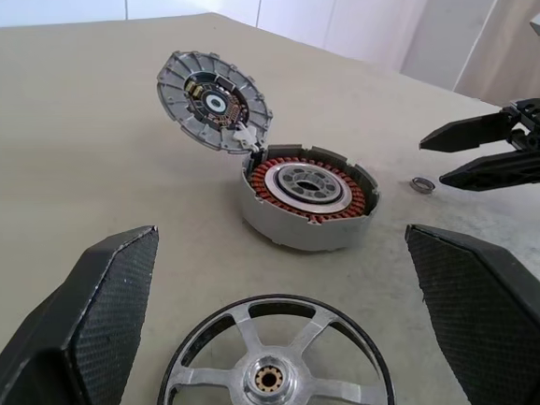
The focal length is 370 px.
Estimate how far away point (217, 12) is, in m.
0.834
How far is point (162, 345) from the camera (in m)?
0.165
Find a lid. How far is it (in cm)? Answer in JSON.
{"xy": [212, 99], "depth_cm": 27.2}
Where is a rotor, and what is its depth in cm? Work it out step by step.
Pixel: (277, 375)
Edge pixels: (171, 361), (383, 361)
Span in the image = 383 − 171 = 212 px
Physical span ≈ 8.4 cm
Depth = focal length × physical span ÷ span in the image = 370 × 8.4 ÷ 212 = 14.7 cm
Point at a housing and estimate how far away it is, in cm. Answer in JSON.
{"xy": [309, 195], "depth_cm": 24.0}
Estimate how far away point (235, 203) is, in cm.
26.1
